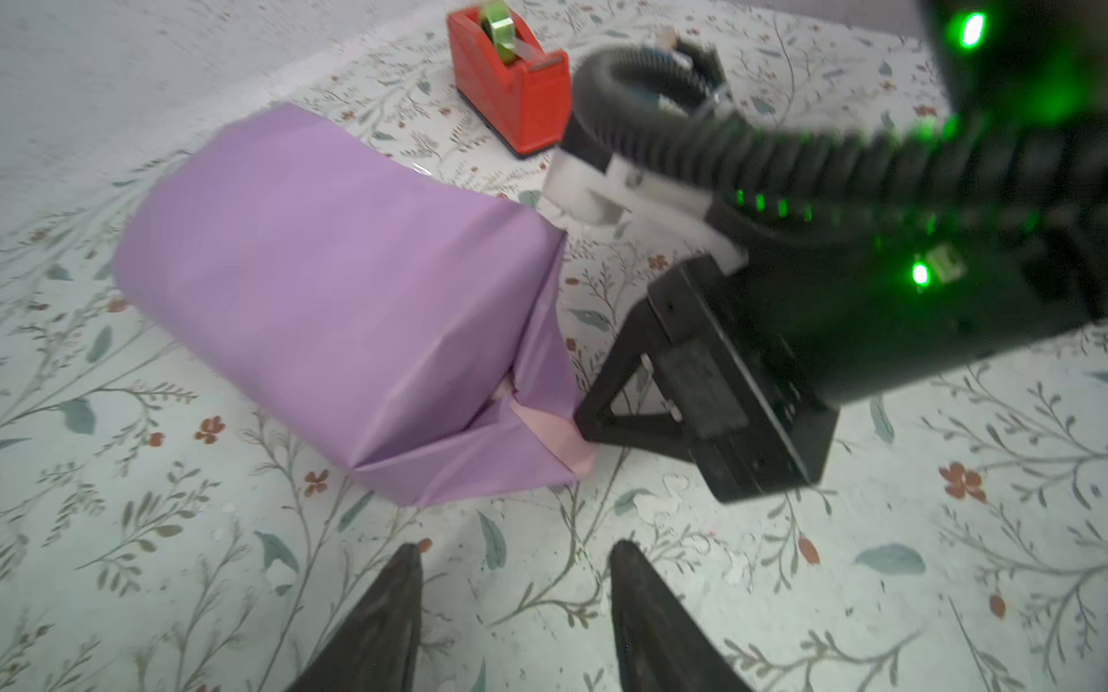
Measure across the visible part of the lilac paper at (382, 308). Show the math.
Physical span ≈ 12.9 cm
Edge pixels: (292, 430), (470, 191)
Apparent span = sqrt((470 - 292)^2 + (430 - 191)^2) = 298 px
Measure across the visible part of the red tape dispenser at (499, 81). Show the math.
Physical span ≈ 8.1 cm
Edge pixels: (473, 106), (539, 45)
Apparent span = sqrt((539 - 473)^2 + (106 - 45)^2) = 90 px
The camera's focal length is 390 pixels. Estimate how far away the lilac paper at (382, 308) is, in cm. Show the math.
Depth = focal length * physical span / apparent span = 390 * 12.9 / 298 = 16.9 cm
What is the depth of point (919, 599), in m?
0.164
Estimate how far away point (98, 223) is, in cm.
34.7
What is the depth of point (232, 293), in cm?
17.7
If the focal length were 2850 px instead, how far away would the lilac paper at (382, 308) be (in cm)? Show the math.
Depth = focal length * physical span / apparent span = 2850 * 12.9 / 298 = 123.4 cm
